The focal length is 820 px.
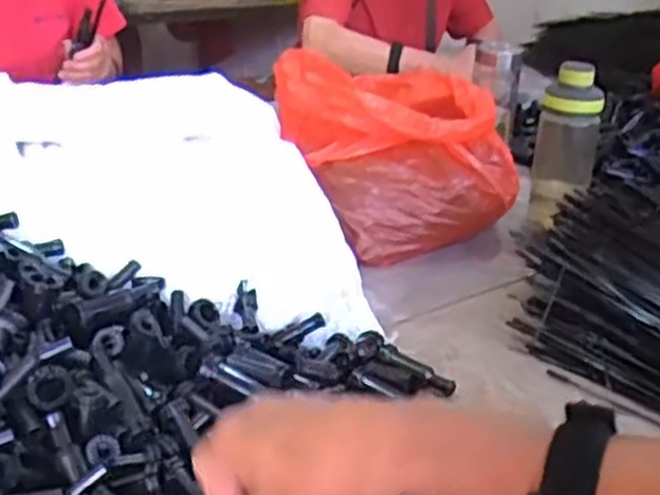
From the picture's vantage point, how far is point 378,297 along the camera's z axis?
812mm

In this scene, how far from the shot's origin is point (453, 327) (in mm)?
765

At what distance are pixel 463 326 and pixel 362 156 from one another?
224mm

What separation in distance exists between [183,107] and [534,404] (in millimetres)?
425

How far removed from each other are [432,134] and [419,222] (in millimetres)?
94

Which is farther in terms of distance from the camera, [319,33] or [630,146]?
[319,33]

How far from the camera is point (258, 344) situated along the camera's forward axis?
0.620 meters

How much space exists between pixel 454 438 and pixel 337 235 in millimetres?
428

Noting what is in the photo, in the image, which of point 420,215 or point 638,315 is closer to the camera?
point 638,315

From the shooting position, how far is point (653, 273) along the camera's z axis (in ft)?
2.385

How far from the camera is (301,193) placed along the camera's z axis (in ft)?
2.526

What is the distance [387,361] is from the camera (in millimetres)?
659

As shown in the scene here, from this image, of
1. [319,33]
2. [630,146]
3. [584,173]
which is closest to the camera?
[584,173]

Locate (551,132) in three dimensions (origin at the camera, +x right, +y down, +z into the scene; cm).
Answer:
(26.7, -13.9, 97.5)

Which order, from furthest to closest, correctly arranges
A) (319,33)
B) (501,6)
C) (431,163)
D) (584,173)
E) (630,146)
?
(501,6) > (319,33) > (630,146) > (584,173) > (431,163)

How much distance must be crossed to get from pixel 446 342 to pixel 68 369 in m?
0.354

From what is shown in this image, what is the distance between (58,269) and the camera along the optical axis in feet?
1.944

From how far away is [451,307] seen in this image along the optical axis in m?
0.801

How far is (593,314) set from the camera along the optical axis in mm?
692

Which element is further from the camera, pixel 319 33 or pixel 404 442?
pixel 319 33

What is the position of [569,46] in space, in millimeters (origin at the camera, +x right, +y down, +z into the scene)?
(585, -493, 1972)

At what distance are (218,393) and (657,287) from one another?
0.402m

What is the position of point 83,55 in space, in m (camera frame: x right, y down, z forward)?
(-0.405, -0.316, 1.367)
